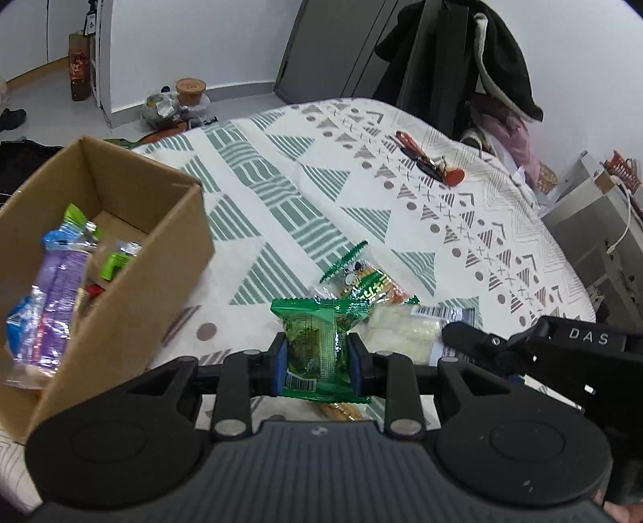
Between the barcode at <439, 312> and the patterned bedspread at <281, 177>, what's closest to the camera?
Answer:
I'd say the barcode.
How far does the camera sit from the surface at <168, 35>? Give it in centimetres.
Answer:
About 79.4 centimetres.
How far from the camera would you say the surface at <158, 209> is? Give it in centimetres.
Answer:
Maybe 21.1 centimetres.
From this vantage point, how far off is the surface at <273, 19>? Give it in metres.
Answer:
Roughly 1.035 metres.
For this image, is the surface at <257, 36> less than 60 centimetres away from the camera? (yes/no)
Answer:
No.
